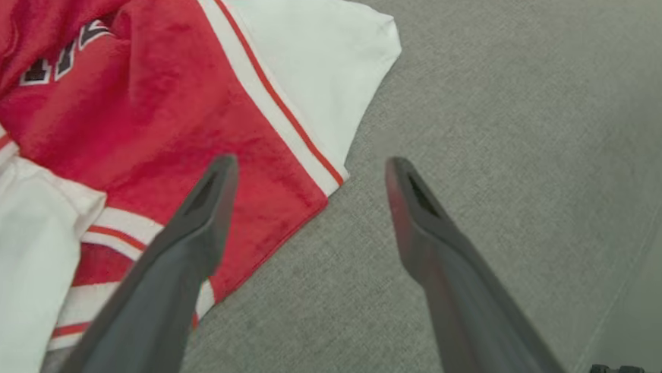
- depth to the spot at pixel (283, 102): 17.3 cm
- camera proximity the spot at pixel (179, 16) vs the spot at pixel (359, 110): The spot at pixel (179, 16)
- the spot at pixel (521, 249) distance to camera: 20.6 cm
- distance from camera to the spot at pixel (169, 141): 15.4 cm
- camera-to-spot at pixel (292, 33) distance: 19.2 cm
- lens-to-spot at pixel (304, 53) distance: 19.3 cm
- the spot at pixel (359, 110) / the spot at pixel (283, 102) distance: 5.3 cm
